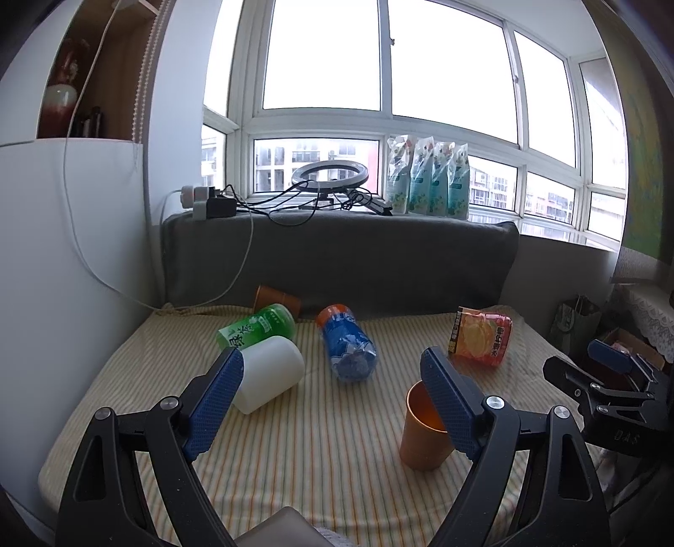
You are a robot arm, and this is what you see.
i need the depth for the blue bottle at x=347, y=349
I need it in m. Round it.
0.32 m.
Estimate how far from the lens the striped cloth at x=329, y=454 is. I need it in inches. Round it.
9 in.
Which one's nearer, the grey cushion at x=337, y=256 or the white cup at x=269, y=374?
The white cup.
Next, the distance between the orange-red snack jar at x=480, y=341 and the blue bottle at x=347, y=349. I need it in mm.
201 mm.
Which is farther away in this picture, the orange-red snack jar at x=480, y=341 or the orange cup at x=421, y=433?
The orange-red snack jar.
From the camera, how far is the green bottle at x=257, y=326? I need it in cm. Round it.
37 cm.
